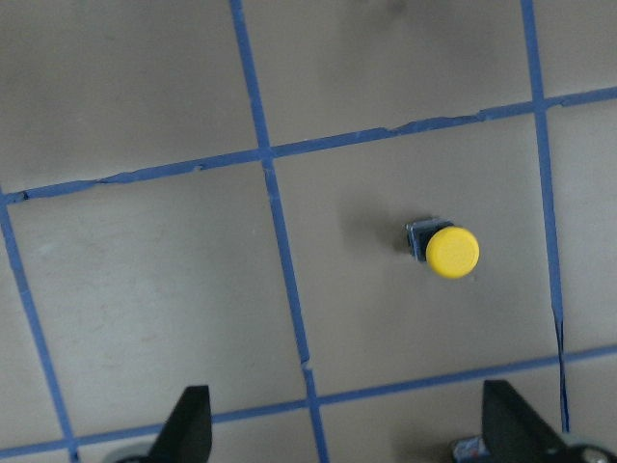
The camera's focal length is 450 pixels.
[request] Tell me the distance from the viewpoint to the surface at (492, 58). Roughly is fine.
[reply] approx. 38 centimetres
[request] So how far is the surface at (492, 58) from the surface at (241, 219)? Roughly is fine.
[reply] approx. 25 centimetres
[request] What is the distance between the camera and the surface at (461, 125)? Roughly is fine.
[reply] approx. 39 centimetres
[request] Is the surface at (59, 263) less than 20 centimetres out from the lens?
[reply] no
